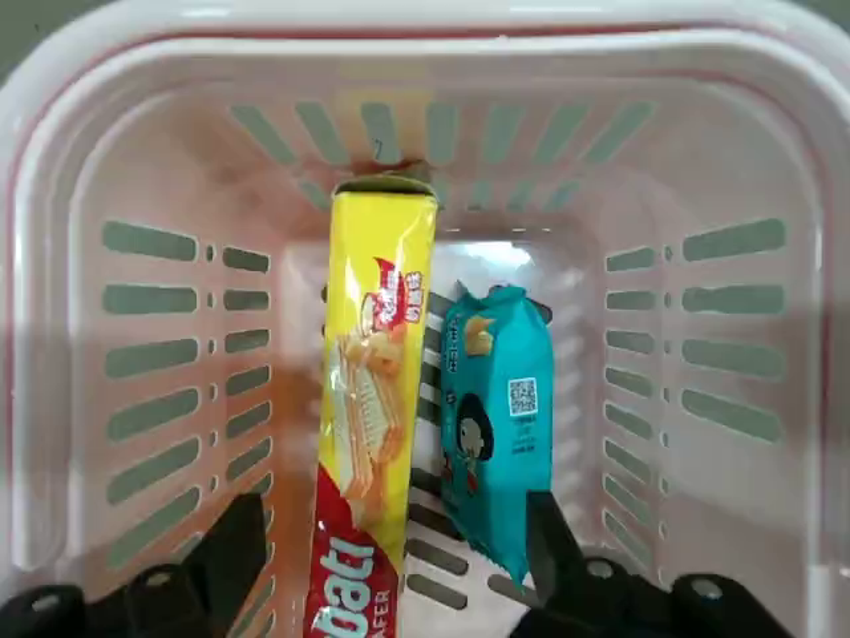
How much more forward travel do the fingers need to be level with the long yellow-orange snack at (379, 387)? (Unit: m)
0.008 metres
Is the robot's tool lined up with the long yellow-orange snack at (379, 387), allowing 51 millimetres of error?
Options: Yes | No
Yes
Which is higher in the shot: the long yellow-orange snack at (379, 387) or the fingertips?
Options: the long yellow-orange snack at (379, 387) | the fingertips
the long yellow-orange snack at (379, 387)
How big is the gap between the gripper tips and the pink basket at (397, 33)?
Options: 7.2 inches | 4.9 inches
4.9 inches
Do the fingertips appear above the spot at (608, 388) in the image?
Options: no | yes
no
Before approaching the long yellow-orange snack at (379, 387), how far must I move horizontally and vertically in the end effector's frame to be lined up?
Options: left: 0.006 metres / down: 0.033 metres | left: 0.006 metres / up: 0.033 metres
left: 0.006 metres / up: 0.033 metres
